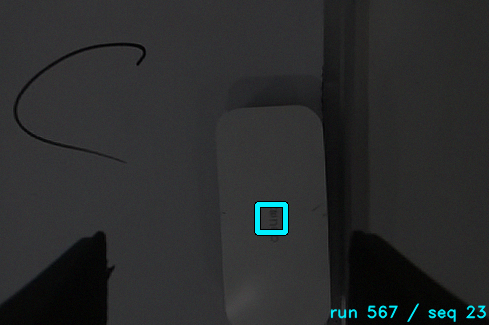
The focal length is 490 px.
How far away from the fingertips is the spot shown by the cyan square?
16.9 cm
